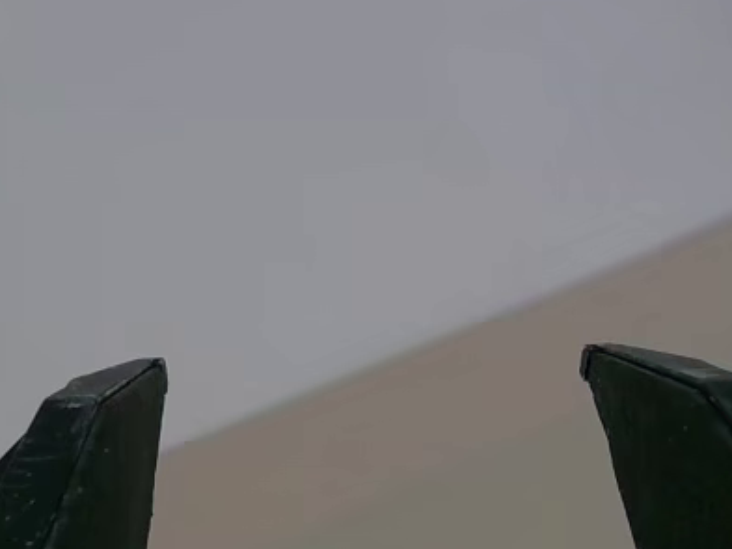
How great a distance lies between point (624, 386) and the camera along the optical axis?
3.78 inches

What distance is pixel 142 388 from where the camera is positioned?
0.090 meters

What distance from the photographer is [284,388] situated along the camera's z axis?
2.027ft

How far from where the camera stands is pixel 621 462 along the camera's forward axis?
0.324ft

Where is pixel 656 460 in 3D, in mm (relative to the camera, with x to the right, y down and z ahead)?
(34, 22, 88)

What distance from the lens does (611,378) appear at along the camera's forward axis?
0.327 ft

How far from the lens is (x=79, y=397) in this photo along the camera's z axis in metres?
0.075

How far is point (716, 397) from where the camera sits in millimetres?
78

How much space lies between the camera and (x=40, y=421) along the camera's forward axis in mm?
70

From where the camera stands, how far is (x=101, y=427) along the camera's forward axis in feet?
0.240
